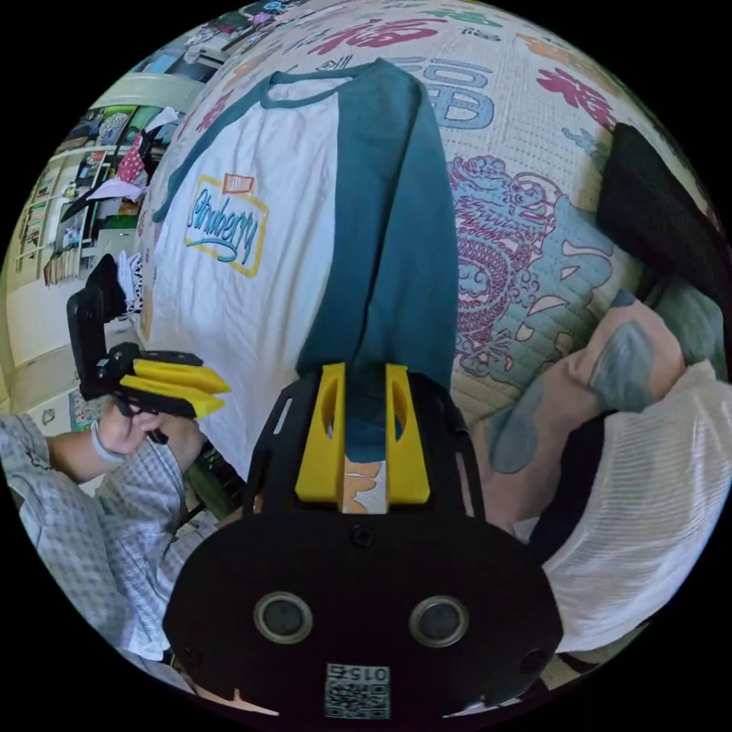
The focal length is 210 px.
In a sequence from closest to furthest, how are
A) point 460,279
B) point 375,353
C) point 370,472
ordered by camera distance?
point 460,279 < point 375,353 < point 370,472

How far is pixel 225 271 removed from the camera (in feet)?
0.614

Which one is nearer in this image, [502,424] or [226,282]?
[502,424]

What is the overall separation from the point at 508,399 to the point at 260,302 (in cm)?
21.7

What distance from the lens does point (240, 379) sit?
22.0 cm

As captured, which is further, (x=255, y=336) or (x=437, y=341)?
(x=255, y=336)

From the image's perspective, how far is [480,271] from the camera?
11.0cm

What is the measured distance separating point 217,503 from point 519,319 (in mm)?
786

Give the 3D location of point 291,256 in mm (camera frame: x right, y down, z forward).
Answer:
(-62, -93, 153)

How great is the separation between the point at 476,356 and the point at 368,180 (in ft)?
0.461

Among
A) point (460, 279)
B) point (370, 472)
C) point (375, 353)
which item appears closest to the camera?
point (460, 279)

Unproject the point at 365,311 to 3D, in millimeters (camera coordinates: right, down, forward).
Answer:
(-2, -42, 144)

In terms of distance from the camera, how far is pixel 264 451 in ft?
0.233

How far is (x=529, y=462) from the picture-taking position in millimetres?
96

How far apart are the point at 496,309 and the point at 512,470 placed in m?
0.097

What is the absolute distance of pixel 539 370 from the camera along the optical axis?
0.114 m

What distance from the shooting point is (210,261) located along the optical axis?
0.639ft

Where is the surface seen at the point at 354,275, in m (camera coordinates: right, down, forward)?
(-0.009, -0.066, 0.139)

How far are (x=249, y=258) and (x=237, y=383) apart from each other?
0.458 feet

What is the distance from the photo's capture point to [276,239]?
0.506ft

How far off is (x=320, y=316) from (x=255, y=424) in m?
0.165

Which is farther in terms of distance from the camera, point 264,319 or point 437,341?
point 264,319

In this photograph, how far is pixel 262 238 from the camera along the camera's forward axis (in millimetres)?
159
